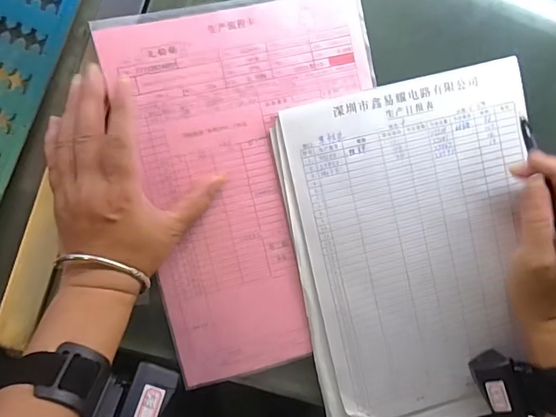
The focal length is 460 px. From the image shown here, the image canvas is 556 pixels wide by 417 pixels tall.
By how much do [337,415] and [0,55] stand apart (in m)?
0.401

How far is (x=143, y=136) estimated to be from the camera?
0.374 m

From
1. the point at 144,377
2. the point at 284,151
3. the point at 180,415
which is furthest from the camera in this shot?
the point at 180,415

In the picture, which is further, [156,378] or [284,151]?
[284,151]

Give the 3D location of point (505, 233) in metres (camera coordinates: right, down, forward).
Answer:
(0.204, 0.022, 0.402)

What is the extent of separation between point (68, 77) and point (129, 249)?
142mm

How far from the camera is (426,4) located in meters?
0.378

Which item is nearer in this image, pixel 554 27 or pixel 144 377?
pixel 144 377

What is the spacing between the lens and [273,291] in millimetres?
401

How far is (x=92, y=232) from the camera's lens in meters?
0.342

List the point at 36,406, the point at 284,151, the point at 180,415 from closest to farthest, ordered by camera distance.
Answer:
the point at 36,406 → the point at 284,151 → the point at 180,415

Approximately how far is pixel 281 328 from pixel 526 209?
0.224 metres

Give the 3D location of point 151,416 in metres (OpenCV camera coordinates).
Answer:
(-0.082, 0.135, 0.317)

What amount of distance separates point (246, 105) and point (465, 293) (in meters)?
0.256

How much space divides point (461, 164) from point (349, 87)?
120 mm

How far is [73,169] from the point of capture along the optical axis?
343 mm

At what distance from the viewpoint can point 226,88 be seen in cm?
37.4

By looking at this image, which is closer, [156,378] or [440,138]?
[156,378]

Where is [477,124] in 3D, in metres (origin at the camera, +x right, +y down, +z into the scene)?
(0.175, -0.074, 0.389)

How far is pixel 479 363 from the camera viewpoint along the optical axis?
1.298 ft

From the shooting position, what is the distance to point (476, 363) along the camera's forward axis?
0.397 m

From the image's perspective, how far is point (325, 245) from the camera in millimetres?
390

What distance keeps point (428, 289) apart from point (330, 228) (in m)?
0.107
